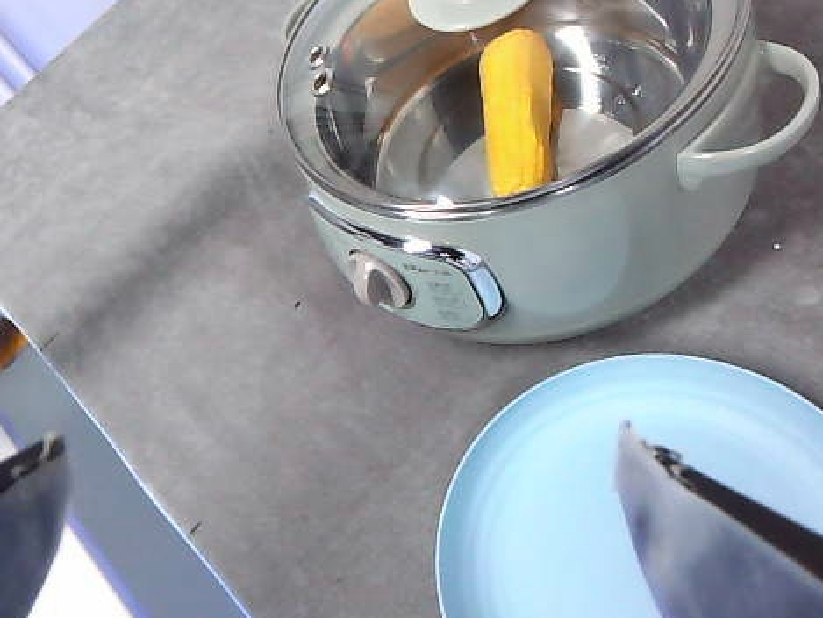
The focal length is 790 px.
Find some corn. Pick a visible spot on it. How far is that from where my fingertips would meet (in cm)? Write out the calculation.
Where the fingertips would meet: pixel (350, 457), depth ≈ 13.4 cm
Corn: pixel (518, 95), depth ≈ 44.6 cm
Forward = object depth − fingertip depth = 44.6 − 13.4 = 31.2 cm
Right of the fingertips ≈ 9.4 cm
Down from the fingertips ≈ -14.4 cm
Straight-line distance = √(forward² + right² + down²) = √(31.2² + 9.4² + (-14.4)²) = 35.6 cm
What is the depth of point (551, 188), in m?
0.33
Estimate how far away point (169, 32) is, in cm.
78.3
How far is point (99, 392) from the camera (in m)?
0.56
